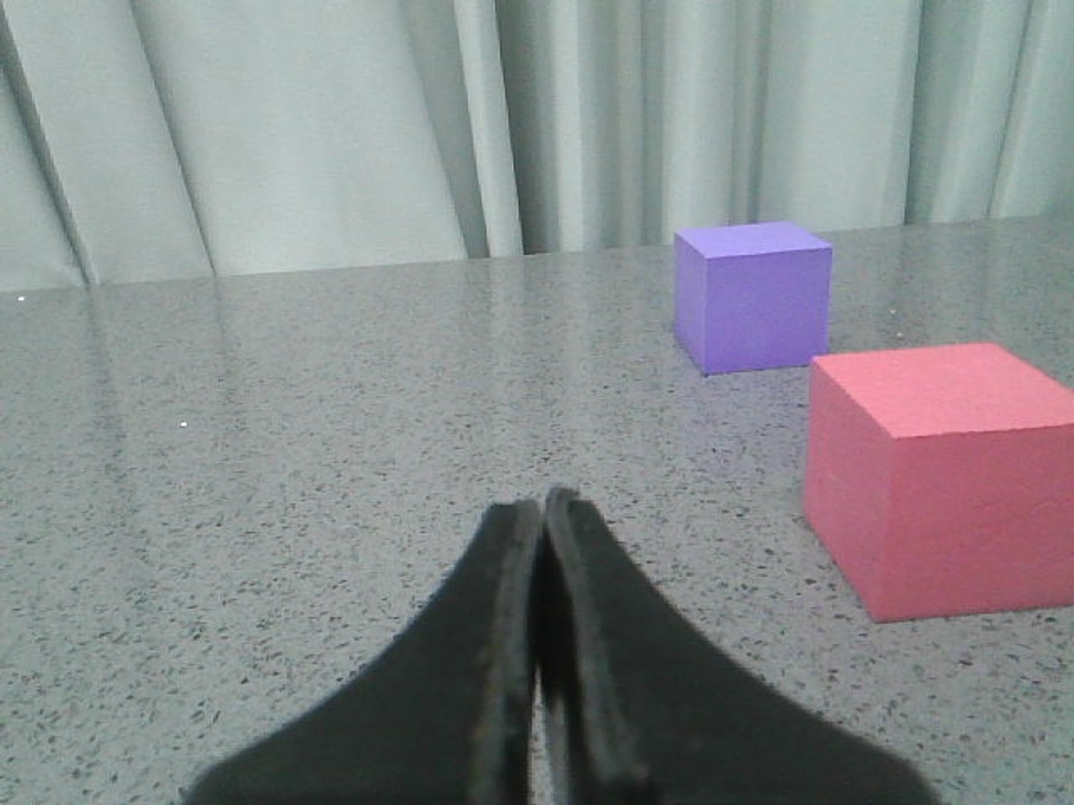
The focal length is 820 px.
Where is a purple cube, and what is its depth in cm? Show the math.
Location: (755, 280)
Edges: (675, 297), (828, 297)
Apparent size = 828 - 675 = 153 px
Actual size: about 7.8 cm
Depth = focal length * actual size / apparent size = 820 * 7.8 / 153 = 41.8 cm
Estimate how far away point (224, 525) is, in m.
0.30
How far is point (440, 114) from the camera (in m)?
0.63
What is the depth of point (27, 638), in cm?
25.0
